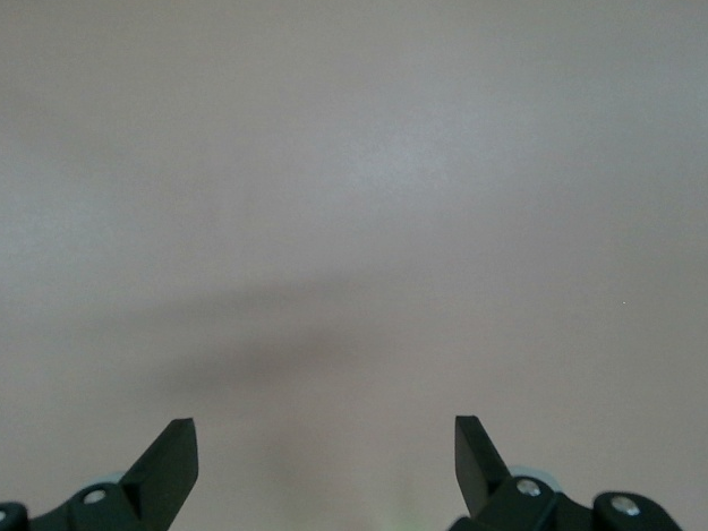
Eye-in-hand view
Am I right that pixel column 17, row 433 is closer to the camera than pixel column 663, row 512, or not? True or false? -> false
Please verify whether the lens is less than 30 centimeters from pixel column 477, row 385. True or false? -> false
What's the z-distance of pixel column 383, row 430 from the camera? Use cm. -> about 67.4 centimeters
How far back from the lens is pixel column 180, row 306? Use cm. -> about 65.0 centimeters
Along the viewing direction, how far away is pixel column 591, row 128? Use cm. -> about 61.6 centimeters
